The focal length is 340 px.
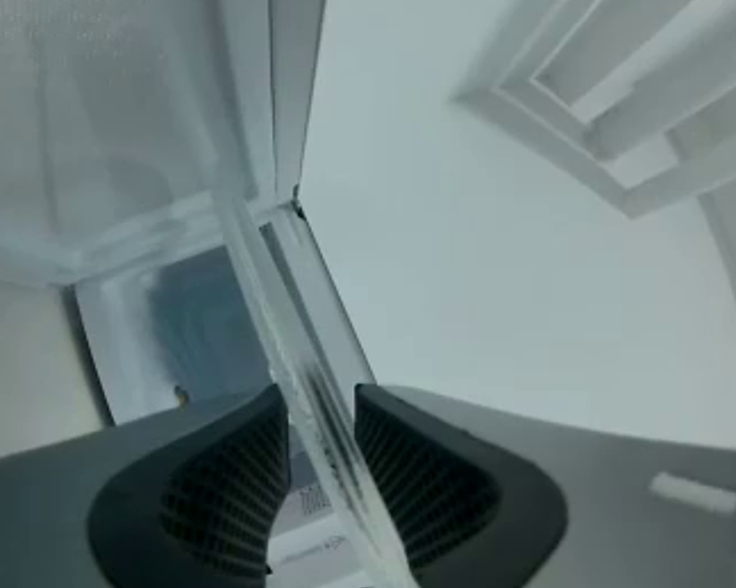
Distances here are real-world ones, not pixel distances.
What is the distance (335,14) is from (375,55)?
0.15 m

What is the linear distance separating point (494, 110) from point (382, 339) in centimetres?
68.9

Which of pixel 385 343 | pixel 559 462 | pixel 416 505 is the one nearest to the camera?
pixel 559 462

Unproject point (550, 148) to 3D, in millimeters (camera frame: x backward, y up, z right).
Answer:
(-872, 391, 531)

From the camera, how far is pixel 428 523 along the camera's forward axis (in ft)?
0.27

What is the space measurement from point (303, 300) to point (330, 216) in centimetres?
40.0

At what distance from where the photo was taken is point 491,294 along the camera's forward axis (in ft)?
2.46

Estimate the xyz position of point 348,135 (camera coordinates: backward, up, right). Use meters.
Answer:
(-0.714, 0.356, -0.039)

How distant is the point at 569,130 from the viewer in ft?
2.98

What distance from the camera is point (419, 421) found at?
3.32 inches

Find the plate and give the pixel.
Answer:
[289,309]

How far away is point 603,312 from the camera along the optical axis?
2.729 feet

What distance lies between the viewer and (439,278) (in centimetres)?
72.2

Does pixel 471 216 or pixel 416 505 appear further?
pixel 471 216

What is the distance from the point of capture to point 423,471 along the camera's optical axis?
8.1cm

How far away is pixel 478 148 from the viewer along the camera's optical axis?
804mm

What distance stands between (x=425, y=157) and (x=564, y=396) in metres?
0.64

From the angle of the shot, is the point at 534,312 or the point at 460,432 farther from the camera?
the point at 534,312
